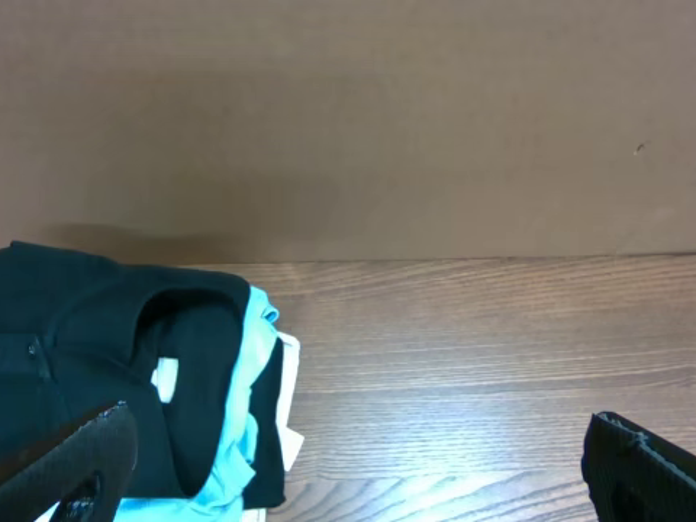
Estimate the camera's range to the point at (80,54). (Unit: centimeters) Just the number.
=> 29.8
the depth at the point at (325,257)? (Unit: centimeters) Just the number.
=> 58.3
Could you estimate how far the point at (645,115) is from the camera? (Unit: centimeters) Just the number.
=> 37.0
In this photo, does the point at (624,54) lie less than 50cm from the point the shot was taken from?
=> Yes
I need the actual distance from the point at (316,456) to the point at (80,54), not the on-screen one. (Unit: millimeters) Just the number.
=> 403
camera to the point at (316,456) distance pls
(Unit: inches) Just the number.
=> 19.1
